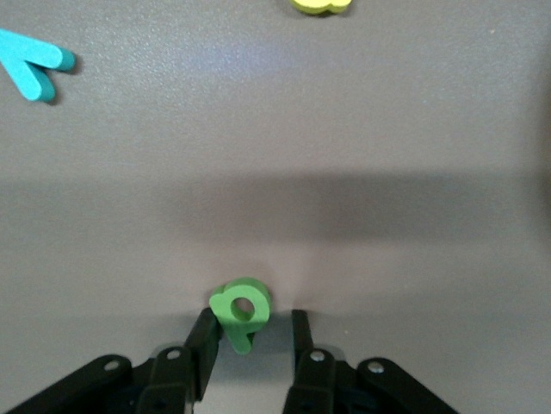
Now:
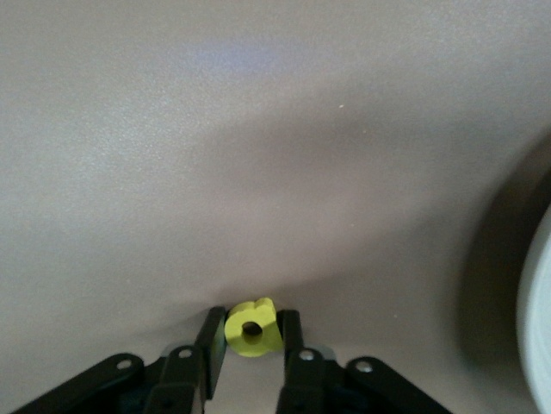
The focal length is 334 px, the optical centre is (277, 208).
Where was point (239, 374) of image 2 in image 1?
[283, 48]
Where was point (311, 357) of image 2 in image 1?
on the gripper
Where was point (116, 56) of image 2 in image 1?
out of view
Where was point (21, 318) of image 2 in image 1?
out of view
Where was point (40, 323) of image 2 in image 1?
out of view
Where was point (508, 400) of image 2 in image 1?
out of view
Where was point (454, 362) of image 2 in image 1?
[533, 116]
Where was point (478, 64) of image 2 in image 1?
out of view
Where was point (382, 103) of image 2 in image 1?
out of view
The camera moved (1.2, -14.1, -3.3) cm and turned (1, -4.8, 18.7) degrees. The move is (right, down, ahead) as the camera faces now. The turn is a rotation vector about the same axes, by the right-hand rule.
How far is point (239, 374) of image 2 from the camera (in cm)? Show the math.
Same point in image 1: (283, 48)
Lens distortion: small
Corrected for the turn = (283, 48) rotated by (-1, 4.8, -18.7) degrees = (260, 57)
Shift in y = 57 − 374 = -317 px
Pixels from centre = 57 − 208 = -151 px
Depth = (focal length × move down − pixels from centre × move ahead) / shift = (334 × (-14.1) − (-151) × (-3.3)) / (-317) = (-4709.4 − 498.3) / (-317) = -5207.7 / (-317) = 16.4 cm
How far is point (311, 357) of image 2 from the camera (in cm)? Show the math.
Same point in image 1: it moves with the camera, so can't triangulate
Depth ≈ 11.5 cm
